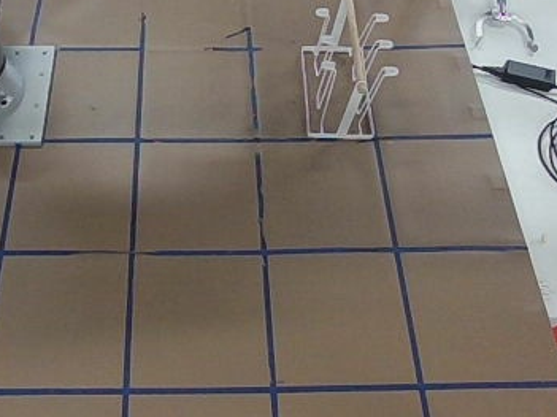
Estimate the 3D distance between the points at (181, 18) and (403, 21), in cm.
50.6
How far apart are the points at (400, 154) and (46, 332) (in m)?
0.743
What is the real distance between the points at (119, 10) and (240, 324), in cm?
76.7
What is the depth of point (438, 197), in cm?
111.2
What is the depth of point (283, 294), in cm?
102.2
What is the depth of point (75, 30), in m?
1.329
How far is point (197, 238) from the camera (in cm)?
107.6
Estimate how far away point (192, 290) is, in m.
1.028
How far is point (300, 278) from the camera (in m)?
1.034
